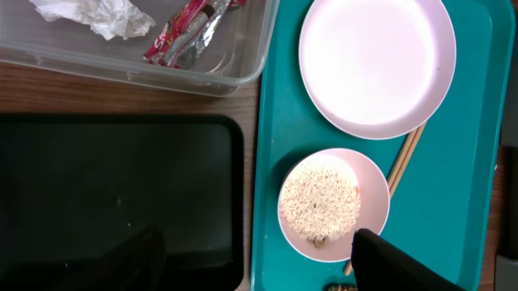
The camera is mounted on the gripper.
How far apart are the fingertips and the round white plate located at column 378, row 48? ~295mm.
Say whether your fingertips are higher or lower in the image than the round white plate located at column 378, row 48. Lower.
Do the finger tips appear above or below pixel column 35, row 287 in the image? Above.
